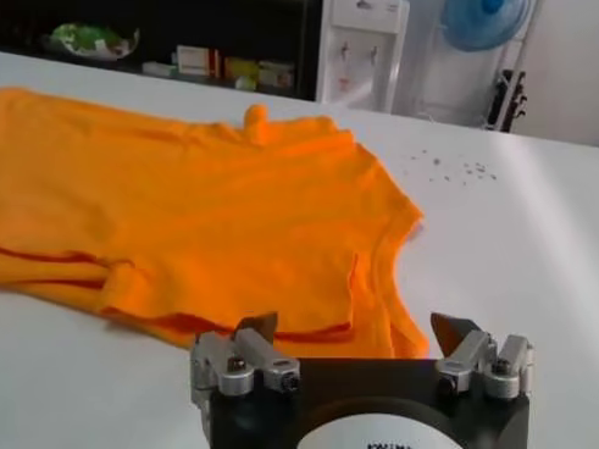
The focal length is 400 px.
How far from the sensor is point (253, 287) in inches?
11.46

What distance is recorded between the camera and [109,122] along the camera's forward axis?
1.674 feet

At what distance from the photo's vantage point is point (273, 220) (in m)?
0.362

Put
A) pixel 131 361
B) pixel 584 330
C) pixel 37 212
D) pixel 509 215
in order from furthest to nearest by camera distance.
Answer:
pixel 509 215
pixel 37 212
pixel 584 330
pixel 131 361

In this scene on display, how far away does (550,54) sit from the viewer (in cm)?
161.9

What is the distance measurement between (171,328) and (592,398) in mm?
265

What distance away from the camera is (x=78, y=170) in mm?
412

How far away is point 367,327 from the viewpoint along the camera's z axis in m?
0.267

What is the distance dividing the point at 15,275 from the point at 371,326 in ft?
0.803

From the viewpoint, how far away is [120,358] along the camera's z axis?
0.792 feet

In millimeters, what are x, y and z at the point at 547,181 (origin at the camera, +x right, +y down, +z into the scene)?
(305, -53, 463)

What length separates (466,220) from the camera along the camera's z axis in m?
0.382

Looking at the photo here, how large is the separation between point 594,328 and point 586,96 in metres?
1.883

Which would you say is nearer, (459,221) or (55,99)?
(459,221)

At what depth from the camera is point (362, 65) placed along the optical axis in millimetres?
1478

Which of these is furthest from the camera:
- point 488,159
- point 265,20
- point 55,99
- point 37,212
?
point 265,20

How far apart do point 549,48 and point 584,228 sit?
64.52 inches

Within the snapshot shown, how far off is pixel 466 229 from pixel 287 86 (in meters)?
1.580

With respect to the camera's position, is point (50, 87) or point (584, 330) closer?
point (584, 330)

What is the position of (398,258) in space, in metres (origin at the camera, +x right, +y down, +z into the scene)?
(0.083, 0.028, 0.328)

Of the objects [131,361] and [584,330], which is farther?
[584,330]

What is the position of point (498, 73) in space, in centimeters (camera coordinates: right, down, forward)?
(87.3, -66.1, 167.3)

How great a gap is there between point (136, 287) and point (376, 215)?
0.696 ft
